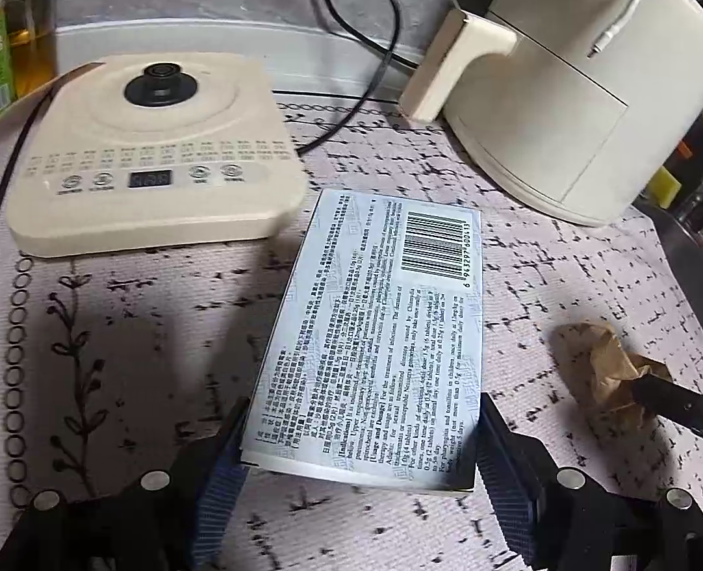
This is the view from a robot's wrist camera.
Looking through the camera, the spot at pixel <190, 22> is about 29.3 centimetres away.
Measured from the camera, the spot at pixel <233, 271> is 20.2 centimetres away.
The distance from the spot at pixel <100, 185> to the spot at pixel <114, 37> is 22.1 centimetres.
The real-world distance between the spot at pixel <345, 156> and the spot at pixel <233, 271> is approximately 14.6 centimetres.
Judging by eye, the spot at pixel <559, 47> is 23.6 centimetres from the camera.
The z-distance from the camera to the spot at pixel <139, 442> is 13.5 centimetres.
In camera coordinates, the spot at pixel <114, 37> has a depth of 26.8 centimetres.
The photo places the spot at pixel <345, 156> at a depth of 30.0 centimetres.
